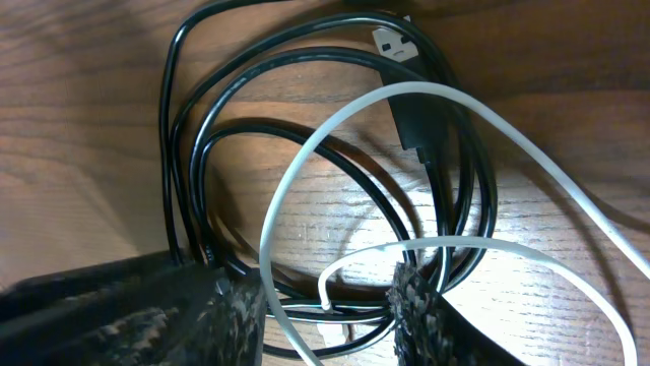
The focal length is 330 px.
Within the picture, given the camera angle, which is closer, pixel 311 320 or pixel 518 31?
pixel 518 31

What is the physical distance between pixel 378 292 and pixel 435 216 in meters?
0.046

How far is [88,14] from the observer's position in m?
0.159

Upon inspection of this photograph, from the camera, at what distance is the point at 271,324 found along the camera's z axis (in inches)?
7.05

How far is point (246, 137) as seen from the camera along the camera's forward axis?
14.4 centimetres

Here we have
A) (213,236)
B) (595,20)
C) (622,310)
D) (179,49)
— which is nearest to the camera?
(595,20)

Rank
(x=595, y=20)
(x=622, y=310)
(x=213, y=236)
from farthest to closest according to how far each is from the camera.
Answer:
(x=213, y=236) → (x=622, y=310) → (x=595, y=20)

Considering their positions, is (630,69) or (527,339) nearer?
(630,69)

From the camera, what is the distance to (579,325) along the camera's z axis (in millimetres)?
111

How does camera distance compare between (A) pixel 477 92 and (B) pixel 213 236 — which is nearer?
(A) pixel 477 92

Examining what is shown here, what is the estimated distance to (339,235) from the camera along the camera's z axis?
141 mm

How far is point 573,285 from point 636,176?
0.129ft

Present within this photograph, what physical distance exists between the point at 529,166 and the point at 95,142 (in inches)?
8.54

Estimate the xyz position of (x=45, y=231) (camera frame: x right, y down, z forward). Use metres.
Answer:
(-0.220, 0.039, 0.259)

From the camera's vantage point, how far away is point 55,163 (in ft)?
0.714

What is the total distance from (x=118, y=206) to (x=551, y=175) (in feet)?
0.734

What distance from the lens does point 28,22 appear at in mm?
179

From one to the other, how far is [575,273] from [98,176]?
242 mm

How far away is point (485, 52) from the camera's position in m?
0.096

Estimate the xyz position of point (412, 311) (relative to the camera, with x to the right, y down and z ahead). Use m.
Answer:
(0.020, 0.028, 0.071)

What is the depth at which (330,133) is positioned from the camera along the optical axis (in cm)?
12.6

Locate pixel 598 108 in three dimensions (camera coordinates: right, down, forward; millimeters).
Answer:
(76, -20, 90)

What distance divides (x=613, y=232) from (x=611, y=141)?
2.7 centimetres
